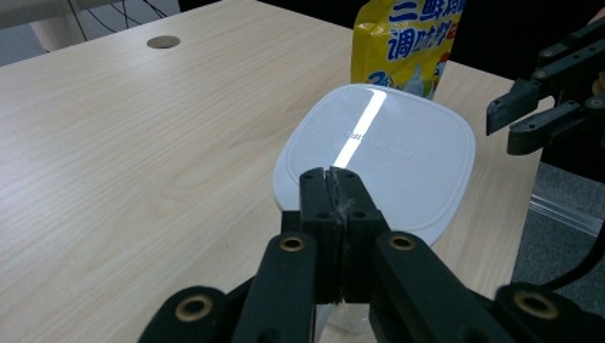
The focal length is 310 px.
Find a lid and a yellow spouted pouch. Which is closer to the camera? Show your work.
Lid: at (377, 132), depth ≈ 14.1 cm
Yellow spouted pouch: at (404, 29), depth ≈ 21.5 cm
Depths: 14.1 < 21.5
Closer to the camera: lid
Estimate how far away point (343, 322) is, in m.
0.192
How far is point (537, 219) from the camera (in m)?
1.074
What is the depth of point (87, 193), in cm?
25.4
